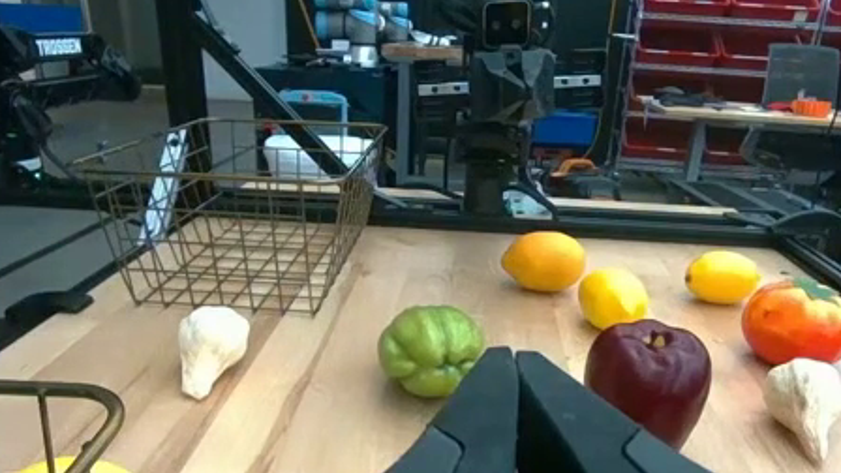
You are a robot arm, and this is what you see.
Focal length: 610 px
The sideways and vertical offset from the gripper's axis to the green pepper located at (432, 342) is 3.0cm to the left and 12.4cm down.
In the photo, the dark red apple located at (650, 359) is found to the right of the gripper.
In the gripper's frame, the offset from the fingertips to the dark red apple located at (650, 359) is 9.2cm to the right, 10.6cm down and 19.7cm forward.
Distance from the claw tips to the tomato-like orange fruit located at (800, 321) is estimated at 42.0cm.
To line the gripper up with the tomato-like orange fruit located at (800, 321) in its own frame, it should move 24.2cm to the right and 14.0cm down.
